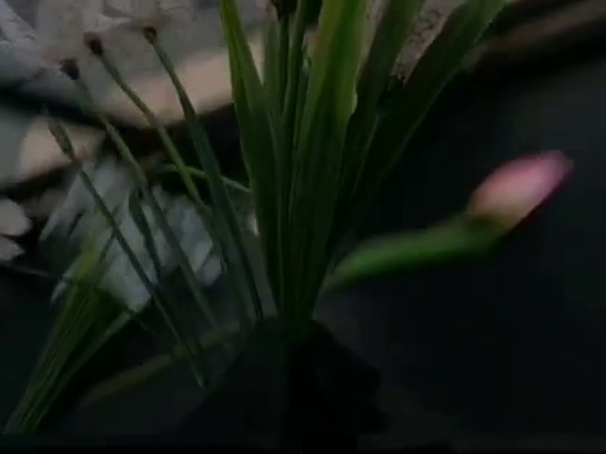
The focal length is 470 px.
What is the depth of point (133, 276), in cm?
32.0
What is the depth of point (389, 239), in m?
0.305
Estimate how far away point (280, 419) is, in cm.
6.4
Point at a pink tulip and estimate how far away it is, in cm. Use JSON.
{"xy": [523, 180], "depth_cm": 26.9}
